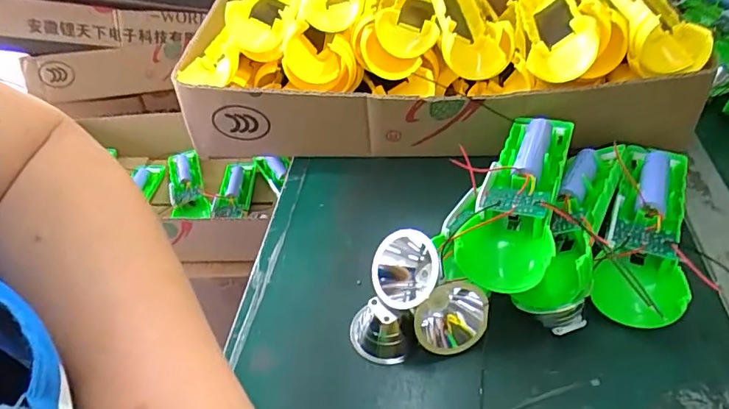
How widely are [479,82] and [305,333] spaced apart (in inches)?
9.99

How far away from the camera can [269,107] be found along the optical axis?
15.89 inches

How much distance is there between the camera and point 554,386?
11.09 inches

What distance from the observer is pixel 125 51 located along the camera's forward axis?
74.5cm

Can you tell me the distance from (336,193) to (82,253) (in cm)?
22.4

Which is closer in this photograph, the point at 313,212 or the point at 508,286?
the point at 508,286

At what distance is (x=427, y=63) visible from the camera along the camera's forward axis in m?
0.42

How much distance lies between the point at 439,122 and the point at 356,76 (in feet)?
0.31

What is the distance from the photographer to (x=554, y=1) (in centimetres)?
48.9

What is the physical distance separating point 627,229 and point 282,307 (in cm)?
22.7

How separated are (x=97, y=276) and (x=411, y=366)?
0.17 m

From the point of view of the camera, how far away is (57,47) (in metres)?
0.74

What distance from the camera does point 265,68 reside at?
0.45 meters

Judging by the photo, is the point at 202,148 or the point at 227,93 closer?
the point at 227,93

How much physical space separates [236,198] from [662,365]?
51.9 centimetres

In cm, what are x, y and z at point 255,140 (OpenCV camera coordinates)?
(-9.3, -5.4, 43.5)

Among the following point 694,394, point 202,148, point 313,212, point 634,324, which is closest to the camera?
point 694,394

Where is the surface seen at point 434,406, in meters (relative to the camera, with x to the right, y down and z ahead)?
(0.038, 0.110, 0.279)

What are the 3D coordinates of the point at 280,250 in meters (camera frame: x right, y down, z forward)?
(-0.060, 0.032, 0.363)

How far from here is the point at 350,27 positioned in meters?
0.43

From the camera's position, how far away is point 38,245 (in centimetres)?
20.8

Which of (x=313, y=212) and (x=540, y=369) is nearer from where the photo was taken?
(x=540, y=369)

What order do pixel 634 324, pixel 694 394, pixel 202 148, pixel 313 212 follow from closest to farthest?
pixel 694 394 < pixel 634 324 < pixel 313 212 < pixel 202 148
